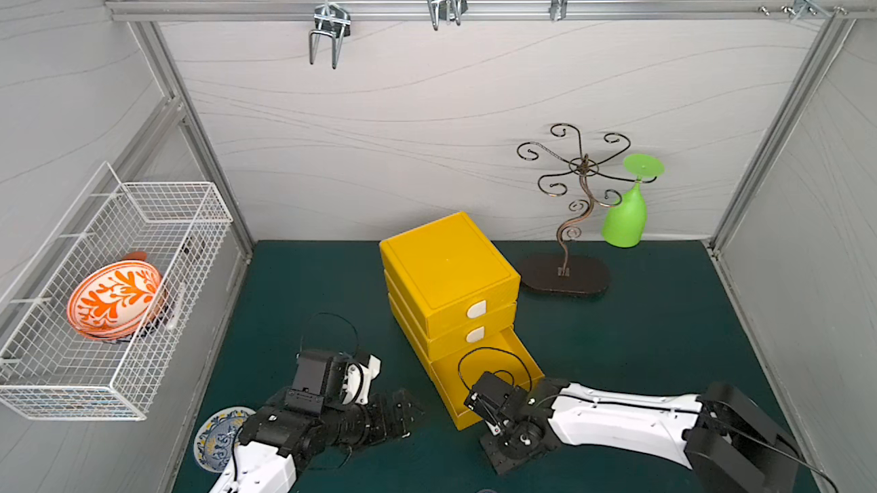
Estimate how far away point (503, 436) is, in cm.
75.4
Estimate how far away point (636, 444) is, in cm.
54.0
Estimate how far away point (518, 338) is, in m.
0.99
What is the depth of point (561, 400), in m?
0.62
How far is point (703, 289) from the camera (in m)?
1.16
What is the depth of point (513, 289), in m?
0.90
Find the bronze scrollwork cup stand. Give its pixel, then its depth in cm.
(559, 274), 115.8 cm
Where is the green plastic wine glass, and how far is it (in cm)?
(623, 224), 97.6 cm
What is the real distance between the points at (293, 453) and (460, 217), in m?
0.57
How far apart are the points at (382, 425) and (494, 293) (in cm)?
30.6
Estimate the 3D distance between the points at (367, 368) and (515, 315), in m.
0.33
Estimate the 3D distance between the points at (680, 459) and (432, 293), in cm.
48.6
